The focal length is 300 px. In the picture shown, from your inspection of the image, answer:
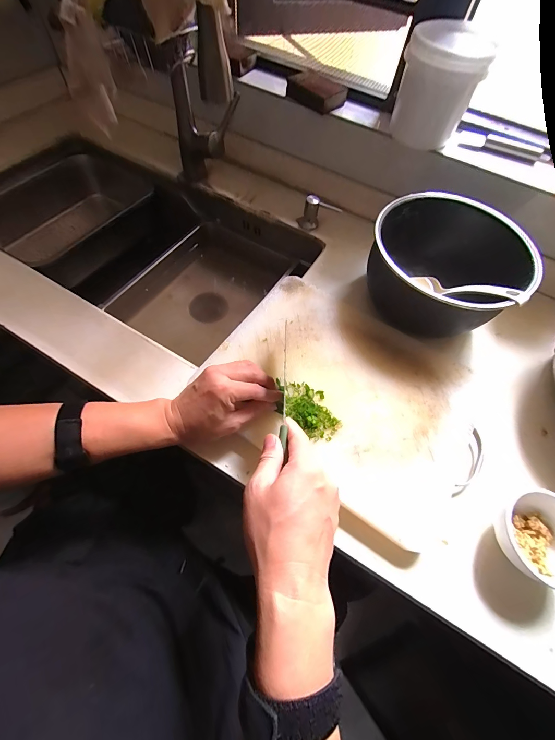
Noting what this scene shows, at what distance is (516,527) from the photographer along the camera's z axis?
361 millimetres

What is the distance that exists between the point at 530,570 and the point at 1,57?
4.199 feet

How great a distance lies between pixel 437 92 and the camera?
45.9 cm

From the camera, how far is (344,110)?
58.2 cm

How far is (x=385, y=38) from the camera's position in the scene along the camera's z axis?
80.5 centimetres

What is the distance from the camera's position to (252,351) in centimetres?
45.5

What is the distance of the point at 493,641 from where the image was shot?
321mm

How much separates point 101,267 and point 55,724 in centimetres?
73.8

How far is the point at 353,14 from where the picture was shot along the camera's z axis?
76.2cm

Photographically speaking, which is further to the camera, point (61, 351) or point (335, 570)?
point (335, 570)

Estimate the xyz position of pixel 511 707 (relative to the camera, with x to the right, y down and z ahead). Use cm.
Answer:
(47.3, 68.2, 61.4)

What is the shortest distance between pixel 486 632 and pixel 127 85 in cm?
106.9

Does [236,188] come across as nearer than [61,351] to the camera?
No

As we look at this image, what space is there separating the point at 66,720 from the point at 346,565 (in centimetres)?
102.2

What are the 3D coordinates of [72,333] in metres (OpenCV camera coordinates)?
(-0.319, -0.056, 0.473)

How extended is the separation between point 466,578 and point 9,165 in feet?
3.769

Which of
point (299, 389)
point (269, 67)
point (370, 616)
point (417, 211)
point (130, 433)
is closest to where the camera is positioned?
point (130, 433)

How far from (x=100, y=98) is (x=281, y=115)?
326mm

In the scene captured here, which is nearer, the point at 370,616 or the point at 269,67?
the point at 269,67

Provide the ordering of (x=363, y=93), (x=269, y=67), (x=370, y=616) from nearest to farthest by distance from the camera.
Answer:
(x=363, y=93) → (x=269, y=67) → (x=370, y=616)

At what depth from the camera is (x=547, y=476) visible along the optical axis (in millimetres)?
421

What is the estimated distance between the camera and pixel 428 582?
1.132 feet

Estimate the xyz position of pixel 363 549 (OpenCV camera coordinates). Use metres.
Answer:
(0.101, 0.211, 0.356)
